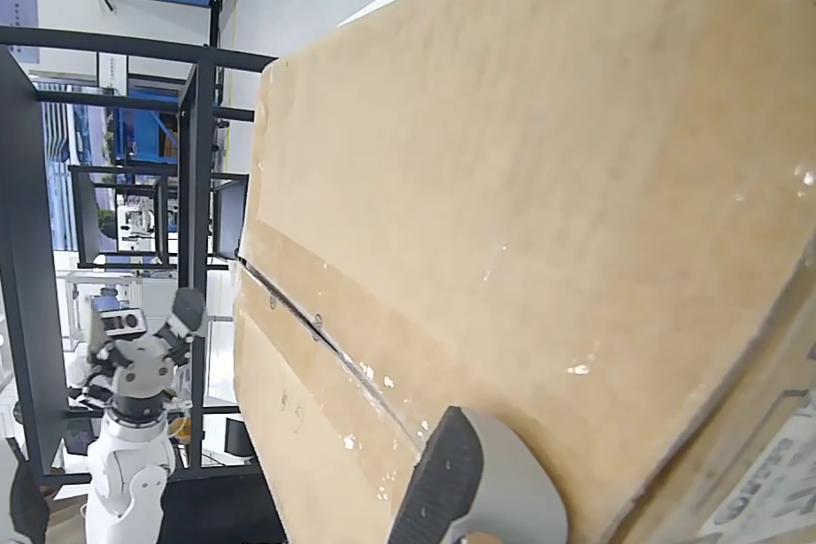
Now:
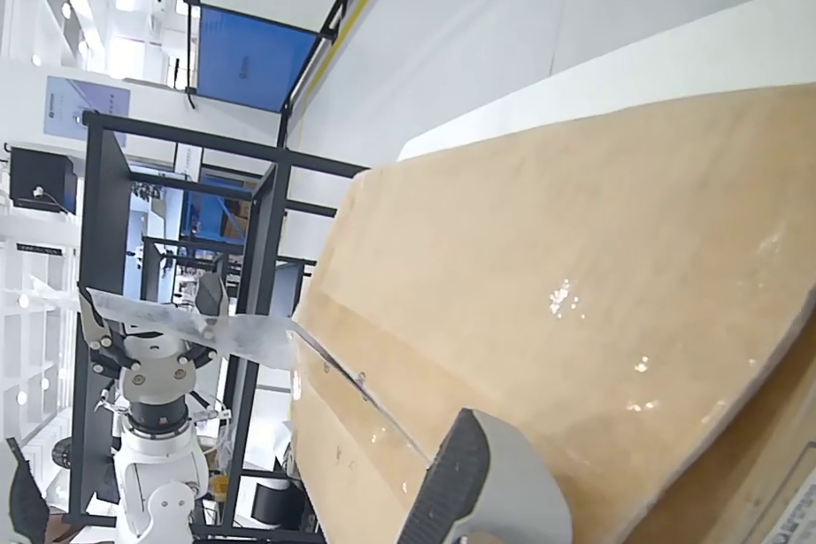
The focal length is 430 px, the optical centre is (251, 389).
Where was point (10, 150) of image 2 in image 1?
out of view
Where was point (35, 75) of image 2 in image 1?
out of view
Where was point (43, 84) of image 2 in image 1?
out of view
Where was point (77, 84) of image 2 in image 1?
out of view
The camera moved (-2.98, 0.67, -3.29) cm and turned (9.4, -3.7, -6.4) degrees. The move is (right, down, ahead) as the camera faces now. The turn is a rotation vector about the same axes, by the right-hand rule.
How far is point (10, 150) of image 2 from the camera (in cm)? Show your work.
Match in image 1: out of view, so can't triangulate
Estimated depth ≈ 261.4 cm
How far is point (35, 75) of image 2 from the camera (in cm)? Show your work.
Match in image 1: out of view, so can't triangulate
Estimated depth ≈ 255.8 cm
